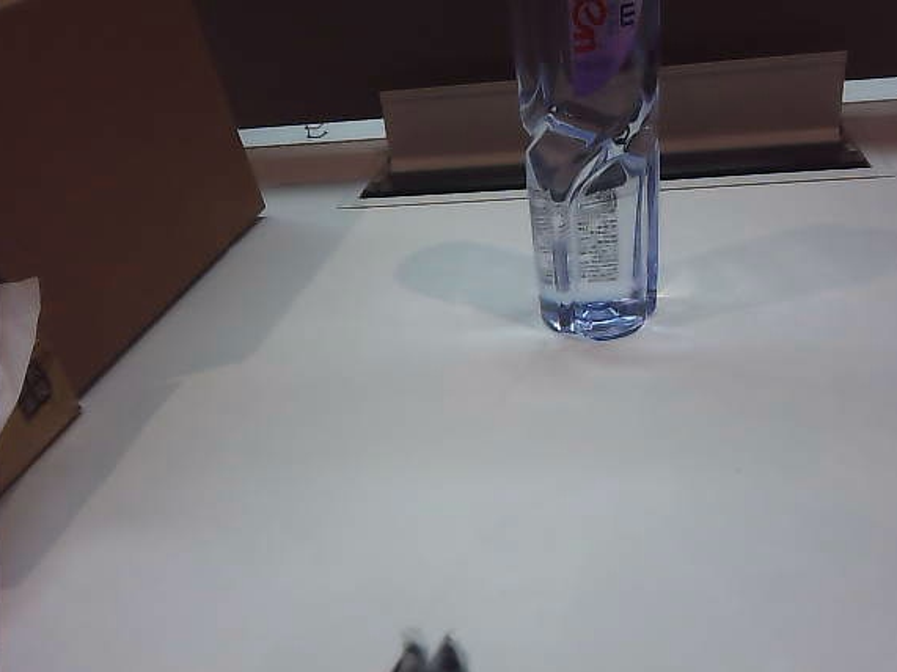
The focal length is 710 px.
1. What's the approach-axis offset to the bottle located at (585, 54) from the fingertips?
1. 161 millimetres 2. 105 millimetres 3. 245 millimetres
3
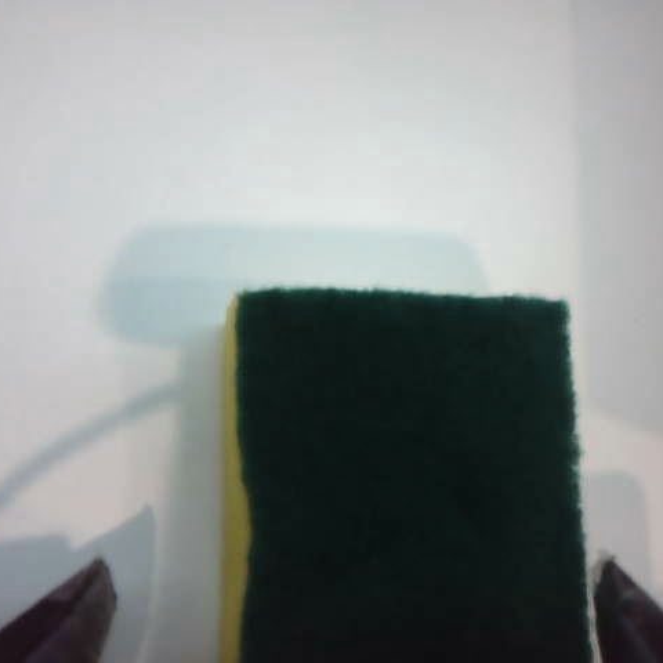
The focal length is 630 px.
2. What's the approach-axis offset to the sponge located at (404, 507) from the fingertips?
21 millimetres
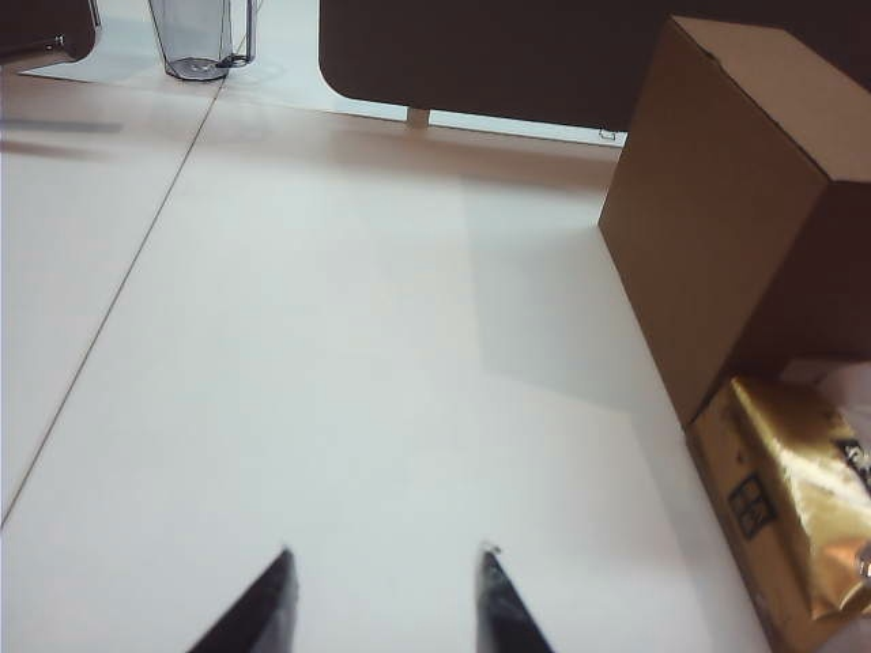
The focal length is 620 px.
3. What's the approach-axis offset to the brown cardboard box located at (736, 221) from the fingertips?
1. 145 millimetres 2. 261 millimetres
2
